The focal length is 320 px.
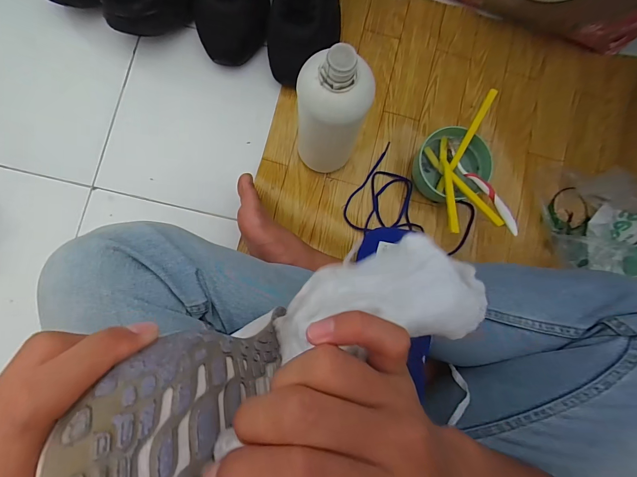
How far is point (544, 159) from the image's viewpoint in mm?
540

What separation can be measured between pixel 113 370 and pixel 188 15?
583 millimetres

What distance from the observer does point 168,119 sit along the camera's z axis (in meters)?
0.52

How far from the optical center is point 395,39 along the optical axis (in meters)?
0.55

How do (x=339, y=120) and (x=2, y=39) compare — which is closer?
(x=339, y=120)

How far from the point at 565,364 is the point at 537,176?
33.5 cm

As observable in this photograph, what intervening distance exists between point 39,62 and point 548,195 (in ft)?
2.88

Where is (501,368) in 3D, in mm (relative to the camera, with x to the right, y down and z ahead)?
(199, 141, 352)

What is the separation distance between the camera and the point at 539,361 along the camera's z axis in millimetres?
333

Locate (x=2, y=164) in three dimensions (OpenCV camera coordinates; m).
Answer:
(-0.500, -0.117, 0.514)

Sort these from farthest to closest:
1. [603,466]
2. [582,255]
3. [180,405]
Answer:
[582,255]
[603,466]
[180,405]

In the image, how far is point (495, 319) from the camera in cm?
34.6

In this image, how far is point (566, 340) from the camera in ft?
1.05

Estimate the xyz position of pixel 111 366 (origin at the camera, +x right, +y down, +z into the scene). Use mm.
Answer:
(-81, 50, 127)

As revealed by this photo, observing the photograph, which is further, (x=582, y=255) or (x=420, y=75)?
(x=420, y=75)

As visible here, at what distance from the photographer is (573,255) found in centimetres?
46.8

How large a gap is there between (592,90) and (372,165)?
1.330ft

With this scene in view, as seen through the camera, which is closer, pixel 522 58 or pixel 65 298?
pixel 65 298

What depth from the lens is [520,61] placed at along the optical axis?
560 mm

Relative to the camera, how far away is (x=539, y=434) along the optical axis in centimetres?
31.1

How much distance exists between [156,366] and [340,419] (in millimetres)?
82

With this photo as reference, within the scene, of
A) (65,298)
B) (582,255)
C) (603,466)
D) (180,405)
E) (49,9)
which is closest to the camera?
(180,405)

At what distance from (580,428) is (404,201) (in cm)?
34.0
